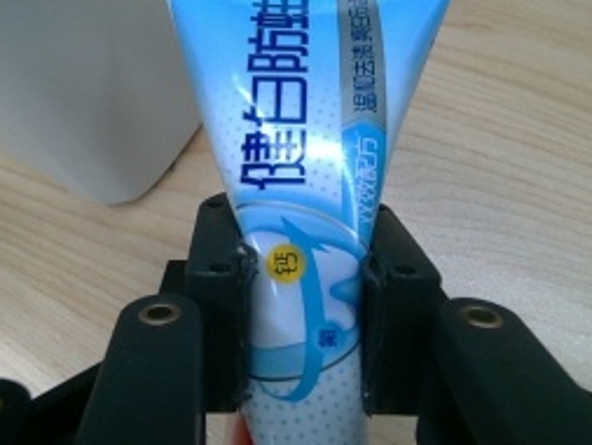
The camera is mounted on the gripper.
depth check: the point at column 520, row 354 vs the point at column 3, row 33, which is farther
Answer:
I'd go with the point at column 3, row 33.
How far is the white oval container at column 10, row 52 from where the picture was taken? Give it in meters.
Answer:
0.103 metres from the camera.
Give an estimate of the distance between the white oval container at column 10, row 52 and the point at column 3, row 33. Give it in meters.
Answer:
Approximately 0.006 metres.
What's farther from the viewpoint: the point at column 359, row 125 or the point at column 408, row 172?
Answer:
The point at column 408, row 172 sits farther back.
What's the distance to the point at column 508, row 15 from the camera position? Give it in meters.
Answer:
0.218 metres from the camera.
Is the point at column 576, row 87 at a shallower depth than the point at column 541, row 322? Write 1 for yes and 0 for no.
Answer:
0
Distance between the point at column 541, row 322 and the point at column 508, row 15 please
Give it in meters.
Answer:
About 0.127 metres, straight-line.
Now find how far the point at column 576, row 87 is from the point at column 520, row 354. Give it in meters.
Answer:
About 0.173 metres, straight-line.
